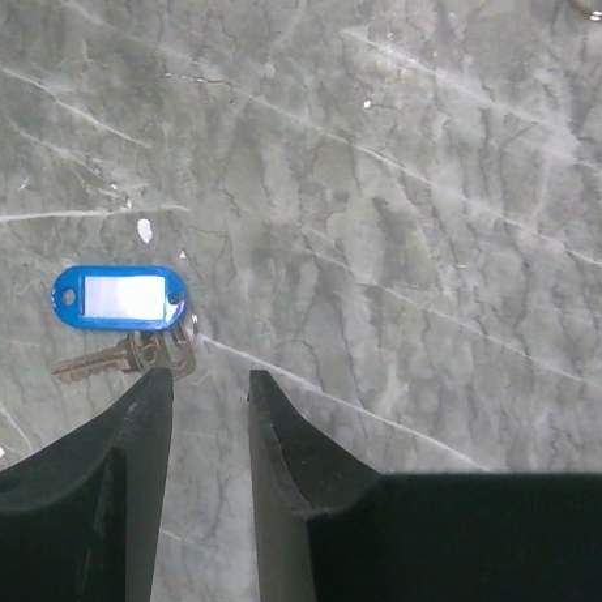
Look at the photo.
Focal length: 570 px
Left of the end effector or right of it, where's the blue key at pixel (109, 297)? Tell me briefly.
Left, that's it.
After going 0.08 metres forward, am I still short of the blue key at pixel (109, 297)? Reply YES or NO.
NO.
